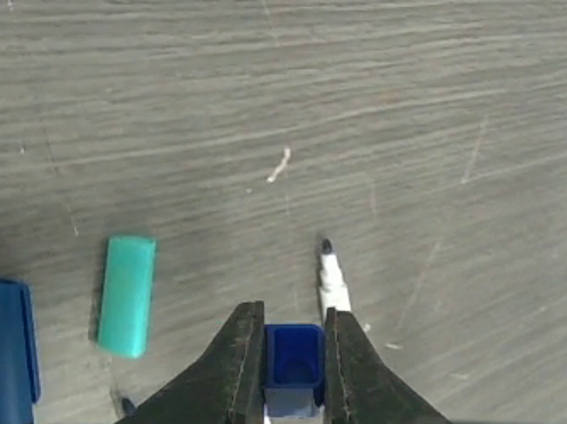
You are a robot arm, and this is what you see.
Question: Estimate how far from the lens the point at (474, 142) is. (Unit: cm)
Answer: 25.5cm, roughly.

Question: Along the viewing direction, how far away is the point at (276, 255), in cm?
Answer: The point at (276, 255) sits about 20.8cm away.

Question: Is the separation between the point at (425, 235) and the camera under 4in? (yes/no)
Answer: no

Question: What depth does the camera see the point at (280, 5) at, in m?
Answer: I'd estimate 0.193m.

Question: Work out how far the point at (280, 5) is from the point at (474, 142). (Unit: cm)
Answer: Looks like 10.2cm.

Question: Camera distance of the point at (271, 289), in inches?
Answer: 8.2in, roughly.

